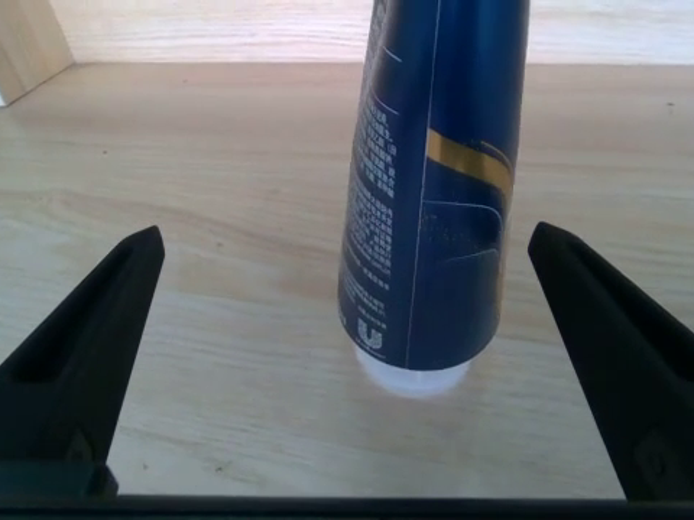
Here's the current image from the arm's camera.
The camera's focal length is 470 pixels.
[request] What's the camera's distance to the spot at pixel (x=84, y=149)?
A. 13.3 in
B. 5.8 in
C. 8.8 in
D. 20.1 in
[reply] A
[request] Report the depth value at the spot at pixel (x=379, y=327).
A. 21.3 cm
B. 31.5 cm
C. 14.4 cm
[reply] C
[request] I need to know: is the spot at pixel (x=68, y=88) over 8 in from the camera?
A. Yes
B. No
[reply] A
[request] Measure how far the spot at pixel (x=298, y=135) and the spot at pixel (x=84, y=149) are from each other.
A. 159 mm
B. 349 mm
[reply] A
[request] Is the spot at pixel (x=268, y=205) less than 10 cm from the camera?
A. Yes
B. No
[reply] B
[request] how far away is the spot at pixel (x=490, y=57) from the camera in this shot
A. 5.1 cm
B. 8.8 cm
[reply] B
